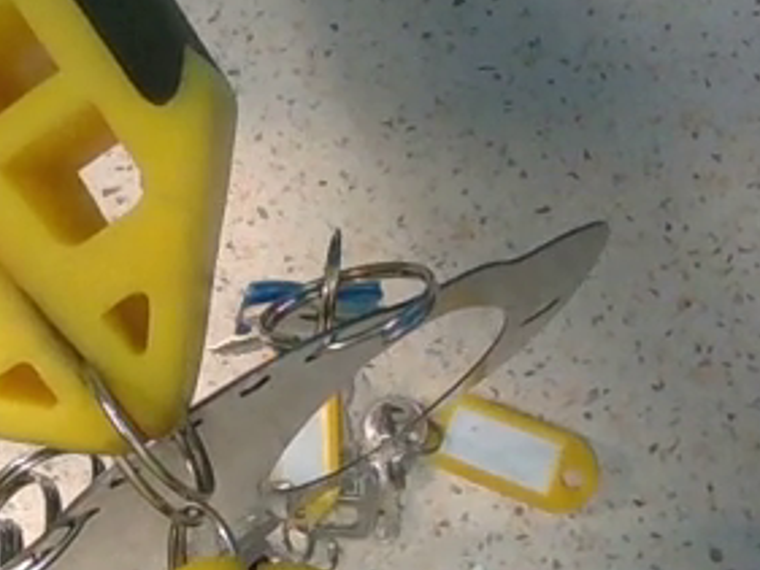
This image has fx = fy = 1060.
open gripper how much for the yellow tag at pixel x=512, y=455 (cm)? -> about 2.3 cm
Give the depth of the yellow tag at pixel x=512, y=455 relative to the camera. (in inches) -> about 11.4 in
